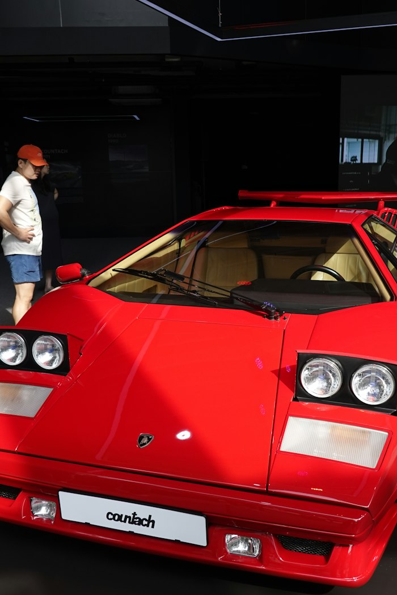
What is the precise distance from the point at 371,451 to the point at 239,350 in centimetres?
63

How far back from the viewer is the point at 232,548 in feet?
5.95

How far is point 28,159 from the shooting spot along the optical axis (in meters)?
4.32

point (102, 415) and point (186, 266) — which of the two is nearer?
point (102, 415)

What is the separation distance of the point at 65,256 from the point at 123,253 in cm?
87

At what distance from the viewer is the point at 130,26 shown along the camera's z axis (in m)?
6.16

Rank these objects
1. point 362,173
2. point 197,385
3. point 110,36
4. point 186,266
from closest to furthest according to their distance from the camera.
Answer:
point 197,385 < point 186,266 < point 110,36 < point 362,173

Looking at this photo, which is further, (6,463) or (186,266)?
(186,266)

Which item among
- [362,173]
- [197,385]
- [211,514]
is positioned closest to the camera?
[211,514]

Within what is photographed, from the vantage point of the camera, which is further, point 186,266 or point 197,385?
point 186,266

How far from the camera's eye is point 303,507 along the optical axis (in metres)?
1.69

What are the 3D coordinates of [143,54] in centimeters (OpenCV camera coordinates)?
(-58, -254, 632)

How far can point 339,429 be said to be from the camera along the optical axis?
1888 mm

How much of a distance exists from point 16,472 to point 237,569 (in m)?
0.78

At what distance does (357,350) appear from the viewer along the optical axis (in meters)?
2.15

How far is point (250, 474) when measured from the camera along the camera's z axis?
1.77 meters

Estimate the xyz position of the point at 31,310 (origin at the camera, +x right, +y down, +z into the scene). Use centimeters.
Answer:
(-74, 6, 266)

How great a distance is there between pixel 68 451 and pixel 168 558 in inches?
21.3

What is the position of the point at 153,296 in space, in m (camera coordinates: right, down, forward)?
(-0.20, 0.00, 2.69)

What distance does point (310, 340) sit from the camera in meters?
2.25

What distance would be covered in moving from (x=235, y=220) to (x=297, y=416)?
4.85 feet

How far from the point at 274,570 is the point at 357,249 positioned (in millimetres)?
1601

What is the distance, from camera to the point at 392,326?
7.63ft
